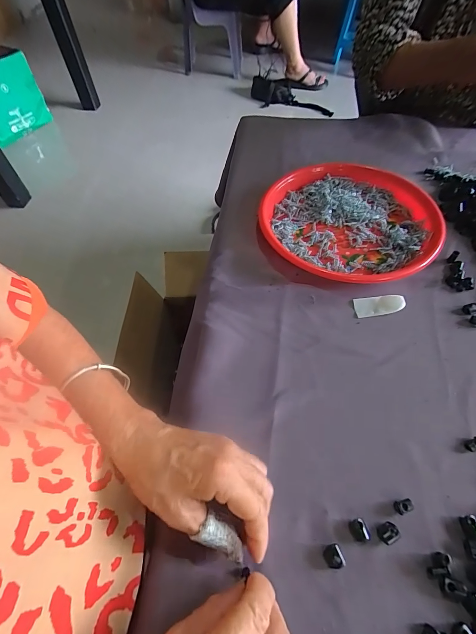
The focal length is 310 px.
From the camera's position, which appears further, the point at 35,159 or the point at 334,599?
the point at 35,159

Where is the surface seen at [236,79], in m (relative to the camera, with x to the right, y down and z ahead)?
(-0.011, -1.340, 1.768)

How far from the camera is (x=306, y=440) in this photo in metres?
0.296

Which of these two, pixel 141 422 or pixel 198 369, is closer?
pixel 141 422

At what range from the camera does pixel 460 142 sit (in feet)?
1.790

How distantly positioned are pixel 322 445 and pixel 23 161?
2.055 metres

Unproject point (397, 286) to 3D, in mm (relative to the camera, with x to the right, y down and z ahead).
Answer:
(194, -37, 383)

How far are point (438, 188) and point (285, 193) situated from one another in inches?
9.12

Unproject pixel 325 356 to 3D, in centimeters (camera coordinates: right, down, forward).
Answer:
(9.6, 4.3, 34.2)

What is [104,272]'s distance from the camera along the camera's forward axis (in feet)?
3.938

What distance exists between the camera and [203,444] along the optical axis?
0.232 metres

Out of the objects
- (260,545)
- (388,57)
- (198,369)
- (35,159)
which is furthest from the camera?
(35,159)

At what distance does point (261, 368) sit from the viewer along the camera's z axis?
33.8cm

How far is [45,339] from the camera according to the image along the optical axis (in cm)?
27.2

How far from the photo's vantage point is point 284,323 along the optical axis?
0.364 m

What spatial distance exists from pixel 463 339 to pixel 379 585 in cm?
25.4

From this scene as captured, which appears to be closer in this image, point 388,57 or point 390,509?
point 390,509

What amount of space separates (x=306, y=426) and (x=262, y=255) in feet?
0.745

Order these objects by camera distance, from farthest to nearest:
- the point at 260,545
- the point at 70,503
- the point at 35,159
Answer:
the point at 35,159, the point at 260,545, the point at 70,503

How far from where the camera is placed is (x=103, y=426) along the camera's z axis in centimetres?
23.5

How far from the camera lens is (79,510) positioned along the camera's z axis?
209 mm

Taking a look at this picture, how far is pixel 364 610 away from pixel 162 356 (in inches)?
26.84

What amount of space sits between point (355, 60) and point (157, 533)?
2.434 feet
